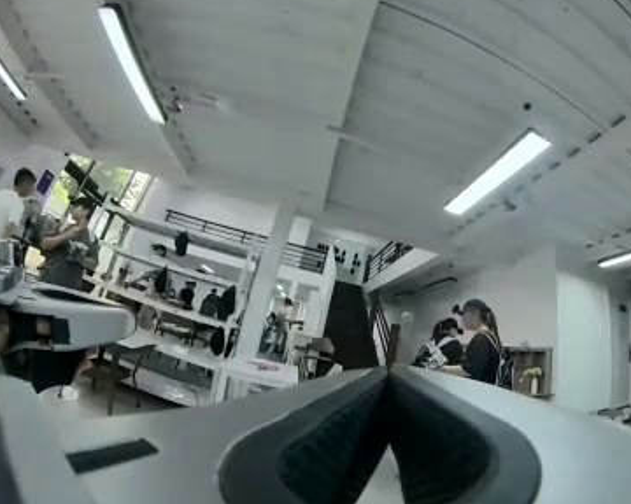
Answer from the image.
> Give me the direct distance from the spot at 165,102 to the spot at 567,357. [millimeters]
Estimated: 5520 mm.
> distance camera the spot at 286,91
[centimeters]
It's roughly 203.4 cm from the lens.
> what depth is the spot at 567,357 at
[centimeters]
Depth: 225.8 cm.
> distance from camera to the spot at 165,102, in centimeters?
I'd estimate 247.4 cm.
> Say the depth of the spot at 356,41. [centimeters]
Estimated at 129.2 cm.
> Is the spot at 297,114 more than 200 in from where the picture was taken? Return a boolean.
False
